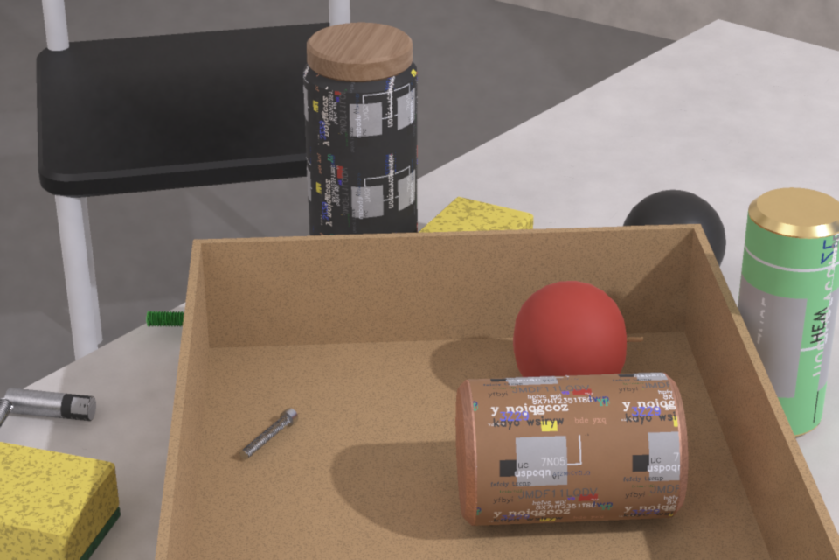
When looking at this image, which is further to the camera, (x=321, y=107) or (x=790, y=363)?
(x=321, y=107)

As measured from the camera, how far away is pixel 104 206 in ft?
9.23

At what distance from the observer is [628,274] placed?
39.21 inches

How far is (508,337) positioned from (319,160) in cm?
16.8

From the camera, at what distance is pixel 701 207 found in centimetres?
103.3

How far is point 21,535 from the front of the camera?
80.9 centimetres

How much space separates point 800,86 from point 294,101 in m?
0.84

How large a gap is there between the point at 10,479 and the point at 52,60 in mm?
1416

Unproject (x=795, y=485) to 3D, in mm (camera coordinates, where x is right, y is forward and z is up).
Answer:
(177, 781, -96)

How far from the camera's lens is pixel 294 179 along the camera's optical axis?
2.90 meters

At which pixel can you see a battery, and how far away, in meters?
[52, 404], 0.936 meters

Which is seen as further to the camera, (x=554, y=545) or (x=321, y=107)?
(x=321, y=107)

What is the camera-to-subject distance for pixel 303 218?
2.77 metres

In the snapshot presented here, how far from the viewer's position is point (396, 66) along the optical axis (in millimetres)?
1028

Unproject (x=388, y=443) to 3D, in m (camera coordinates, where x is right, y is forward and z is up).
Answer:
(-0.017, 0.918, -0.090)

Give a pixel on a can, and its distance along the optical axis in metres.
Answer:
(793,295), 0.875 metres

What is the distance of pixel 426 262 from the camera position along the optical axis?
3.226 ft

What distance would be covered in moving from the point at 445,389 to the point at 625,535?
0.531 feet

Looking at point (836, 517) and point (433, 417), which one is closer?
point (836, 517)
